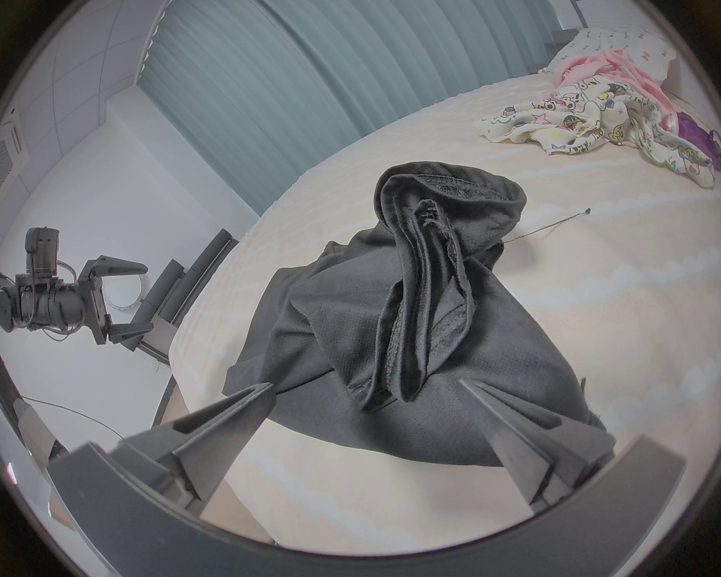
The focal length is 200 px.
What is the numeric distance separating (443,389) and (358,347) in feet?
0.19

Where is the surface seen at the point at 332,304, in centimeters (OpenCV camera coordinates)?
(-1.9, 1.1, 13.6)

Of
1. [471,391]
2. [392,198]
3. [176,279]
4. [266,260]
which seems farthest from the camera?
[176,279]

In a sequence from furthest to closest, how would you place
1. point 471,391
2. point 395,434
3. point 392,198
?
point 392,198 > point 395,434 > point 471,391

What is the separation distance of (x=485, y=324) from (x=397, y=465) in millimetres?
97

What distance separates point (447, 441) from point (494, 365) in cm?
4.6

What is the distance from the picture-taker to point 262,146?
5.051 ft

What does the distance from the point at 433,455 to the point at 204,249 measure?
2.61 m

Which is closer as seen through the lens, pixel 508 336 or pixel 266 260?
pixel 508 336

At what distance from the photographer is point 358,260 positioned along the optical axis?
6.92 inches

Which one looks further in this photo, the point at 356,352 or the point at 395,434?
the point at 356,352

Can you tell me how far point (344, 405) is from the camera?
125mm

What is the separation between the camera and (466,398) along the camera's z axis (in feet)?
0.26

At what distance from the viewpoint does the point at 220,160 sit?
170.8 centimetres

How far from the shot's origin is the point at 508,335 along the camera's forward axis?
9.2 centimetres

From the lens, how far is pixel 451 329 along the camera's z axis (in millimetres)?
99

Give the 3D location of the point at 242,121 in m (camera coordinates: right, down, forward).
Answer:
(-1.092, -1.542, 1.318)

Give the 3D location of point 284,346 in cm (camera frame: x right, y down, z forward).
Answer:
(-6.3, 4.8, 15.5)

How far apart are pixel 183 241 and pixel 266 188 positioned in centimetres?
110.0

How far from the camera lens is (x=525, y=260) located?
11.9 centimetres

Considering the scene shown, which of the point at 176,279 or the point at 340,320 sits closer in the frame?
the point at 340,320

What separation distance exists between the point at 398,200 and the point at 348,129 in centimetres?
163.2

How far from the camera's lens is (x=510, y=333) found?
3.66 inches
